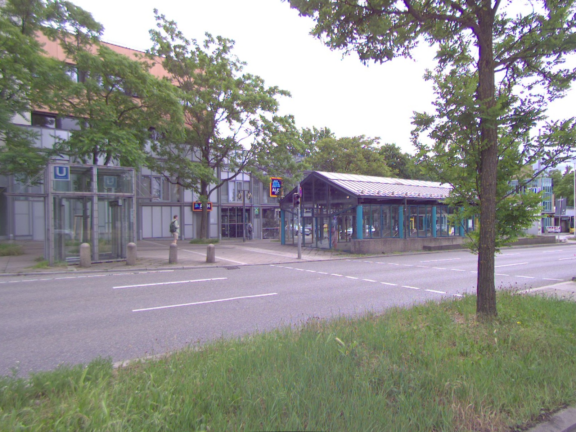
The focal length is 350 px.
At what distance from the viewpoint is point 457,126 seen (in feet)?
13.6

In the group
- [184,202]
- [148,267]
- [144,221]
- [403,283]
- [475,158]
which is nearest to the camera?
[475,158]

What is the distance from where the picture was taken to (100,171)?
1564cm

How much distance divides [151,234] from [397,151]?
165 feet

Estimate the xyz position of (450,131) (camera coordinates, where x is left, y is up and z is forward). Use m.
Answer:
(-2.08, 1.04, 4.53)

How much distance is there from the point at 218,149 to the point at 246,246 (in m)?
10.0

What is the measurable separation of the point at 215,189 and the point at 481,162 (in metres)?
28.6

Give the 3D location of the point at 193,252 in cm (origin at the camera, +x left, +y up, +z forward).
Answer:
(460, -168, 1721)

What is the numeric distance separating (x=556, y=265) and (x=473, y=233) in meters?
10.2

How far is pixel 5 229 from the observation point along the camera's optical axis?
2305 cm

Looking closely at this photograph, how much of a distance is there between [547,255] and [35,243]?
86.0ft

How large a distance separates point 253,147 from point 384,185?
8738 millimetres

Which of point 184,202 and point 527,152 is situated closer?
point 527,152

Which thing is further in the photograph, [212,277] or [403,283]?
[212,277]

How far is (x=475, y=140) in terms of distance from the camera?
14.4 feet

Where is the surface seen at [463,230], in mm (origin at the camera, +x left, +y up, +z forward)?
(-2313, -182, 4644)

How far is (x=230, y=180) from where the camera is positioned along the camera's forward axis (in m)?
32.5

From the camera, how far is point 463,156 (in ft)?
15.6

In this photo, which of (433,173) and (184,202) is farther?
(184,202)

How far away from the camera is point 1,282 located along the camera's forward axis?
30.6ft

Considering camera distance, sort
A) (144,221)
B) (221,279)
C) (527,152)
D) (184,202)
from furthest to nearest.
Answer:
(184,202)
(144,221)
(221,279)
(527,152)

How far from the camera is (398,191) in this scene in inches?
840

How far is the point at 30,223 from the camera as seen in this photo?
2362 centimetres
